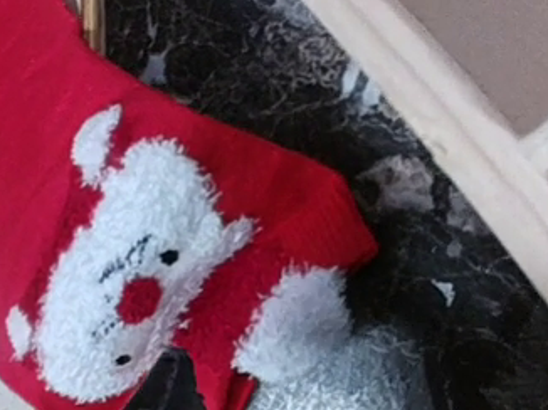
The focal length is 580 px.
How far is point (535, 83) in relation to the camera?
94 millimetres

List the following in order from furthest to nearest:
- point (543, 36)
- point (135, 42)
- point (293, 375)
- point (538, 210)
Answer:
point (135, 42), point (293, 375), point (543, 36), point (538, 210)

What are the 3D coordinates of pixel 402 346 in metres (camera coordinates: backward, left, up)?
(-0.111, -0.026, -0.029)

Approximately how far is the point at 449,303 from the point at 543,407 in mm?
28

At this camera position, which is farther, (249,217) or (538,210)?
(249,217)

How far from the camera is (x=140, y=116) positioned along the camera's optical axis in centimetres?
10.2

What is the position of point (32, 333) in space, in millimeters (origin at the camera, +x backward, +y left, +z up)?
(-114, 51, -28)

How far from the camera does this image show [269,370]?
0.111 m

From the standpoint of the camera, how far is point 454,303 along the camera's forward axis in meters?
0.106

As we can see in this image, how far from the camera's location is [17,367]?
0.118m

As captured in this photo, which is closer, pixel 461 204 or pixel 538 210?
pixel 538 210

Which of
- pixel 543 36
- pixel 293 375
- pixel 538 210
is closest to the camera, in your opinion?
pixel 538 210

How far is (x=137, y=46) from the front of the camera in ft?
0.458

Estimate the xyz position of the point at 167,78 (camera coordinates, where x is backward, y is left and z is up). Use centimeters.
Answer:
(-13.5, 2.6, 3.0)

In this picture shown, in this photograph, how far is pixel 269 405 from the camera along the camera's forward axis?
12.7 cm

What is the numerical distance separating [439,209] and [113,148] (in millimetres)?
62

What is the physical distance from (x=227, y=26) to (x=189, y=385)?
8.3 centimetres

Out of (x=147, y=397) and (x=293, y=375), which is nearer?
(x=147, y=397)

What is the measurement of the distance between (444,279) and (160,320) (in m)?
0.056

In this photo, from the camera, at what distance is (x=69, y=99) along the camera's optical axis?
11.1 centimetres

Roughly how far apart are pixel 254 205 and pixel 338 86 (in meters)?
0.031

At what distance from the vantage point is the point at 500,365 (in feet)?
0.336
